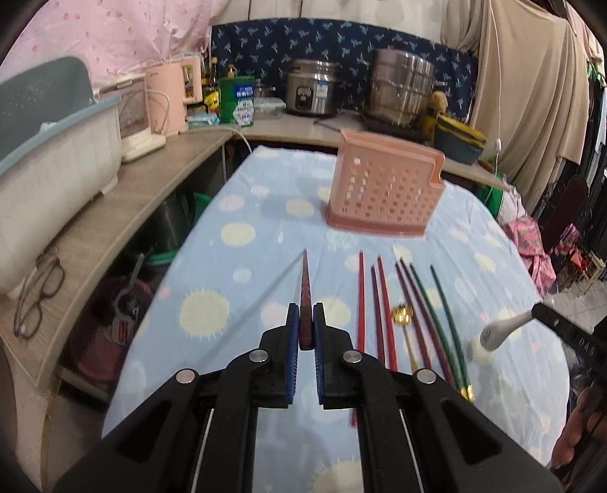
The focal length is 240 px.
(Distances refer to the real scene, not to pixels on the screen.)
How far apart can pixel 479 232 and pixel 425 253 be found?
8.73 inches

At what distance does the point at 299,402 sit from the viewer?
0.188m

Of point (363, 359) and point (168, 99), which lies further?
point (168, 99)

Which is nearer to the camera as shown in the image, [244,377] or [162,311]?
[244,377]

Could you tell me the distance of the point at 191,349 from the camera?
21.2 cm

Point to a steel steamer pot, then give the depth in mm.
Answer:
(402, 88), 690 mm

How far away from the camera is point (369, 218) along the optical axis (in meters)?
0.363

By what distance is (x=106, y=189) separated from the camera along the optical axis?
0.333 m

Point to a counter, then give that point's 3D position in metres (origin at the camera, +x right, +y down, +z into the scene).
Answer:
(111, 213), at (-0.309, -0.053, 0.290)

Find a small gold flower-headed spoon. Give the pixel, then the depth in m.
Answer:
[402,315], 0.262 m

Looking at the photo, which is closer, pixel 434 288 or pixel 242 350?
pixel 242 350

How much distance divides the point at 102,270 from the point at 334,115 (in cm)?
103.9

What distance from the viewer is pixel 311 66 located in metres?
0.755

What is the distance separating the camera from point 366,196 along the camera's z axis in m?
0.337

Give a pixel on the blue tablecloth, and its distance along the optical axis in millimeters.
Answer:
(242, 267), 301 millimeters

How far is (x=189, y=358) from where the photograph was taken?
0.669 ft

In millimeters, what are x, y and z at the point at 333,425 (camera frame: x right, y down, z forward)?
(27, 163, 172)

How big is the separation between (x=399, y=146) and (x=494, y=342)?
0.312 m

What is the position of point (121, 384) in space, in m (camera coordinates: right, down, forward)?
(-0.190, 0.144, 0.162)

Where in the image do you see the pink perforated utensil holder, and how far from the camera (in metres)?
(383, 193), 0.330 metres

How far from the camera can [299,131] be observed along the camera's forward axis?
0.731 meters

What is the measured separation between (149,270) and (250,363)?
23.09 inches

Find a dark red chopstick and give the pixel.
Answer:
(306, 283)
